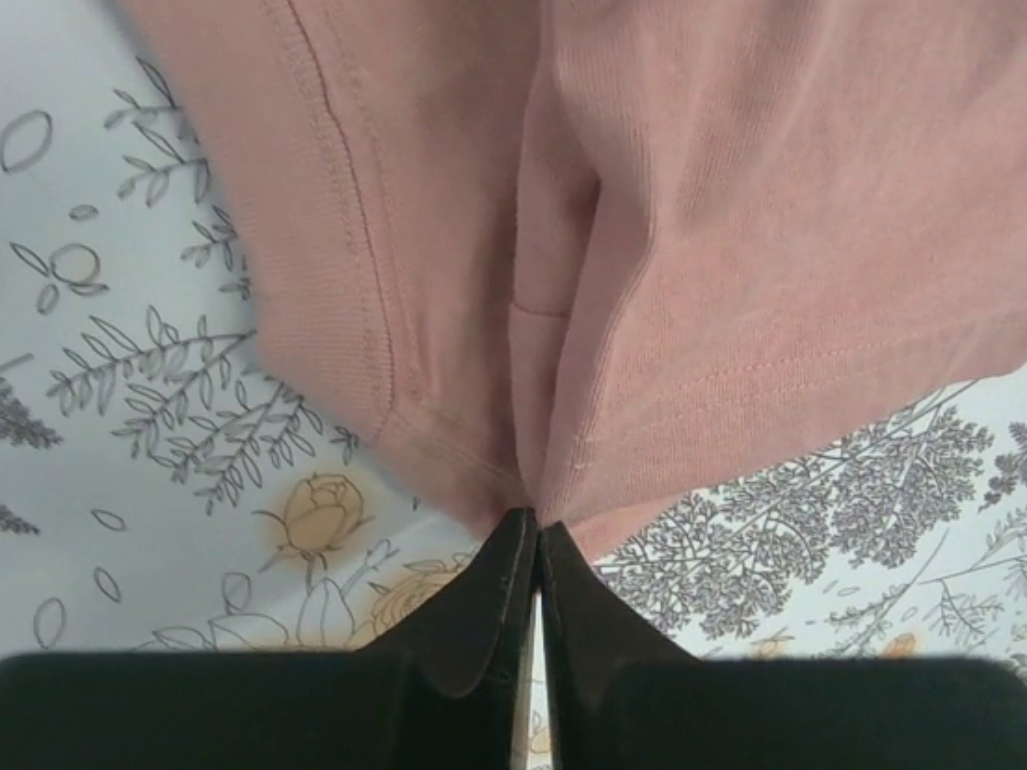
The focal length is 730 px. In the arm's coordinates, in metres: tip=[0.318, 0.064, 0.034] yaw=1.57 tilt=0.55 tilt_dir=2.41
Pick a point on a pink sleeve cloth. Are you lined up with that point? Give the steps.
Pink sleeve cloth: at (601, 248)
Where the gripper would land: (497, 477)
Offset right in the picture: about 0.012 m
Offset up in the picture: about 0.056 m
Picture right, in the arm's axes = (cos(yaw), sin(yaw)) = (cos(1.57), sin(1.57)) = (0.001, 1.000)
Picture up, in the arm's axes = (-sin(yaw), cos(yaw)) = (-1.000, 0.001)
Move = offset right * picture right + offset up * picture up = 0.012 * (0.001, 1.000) + 0.056 * (-1.000, 0.001) = (-0.056, 0.012) m
Target = tip + move = (0.318, 0.064) + (-0.056, 0.012) = (0.262, 0.076) m
Distance to move = sqrt((-0.056)^2 + 0.012^2) = 0.057 m
Lined up (within 0.02 m)? 0.057 >= 0.02, so no
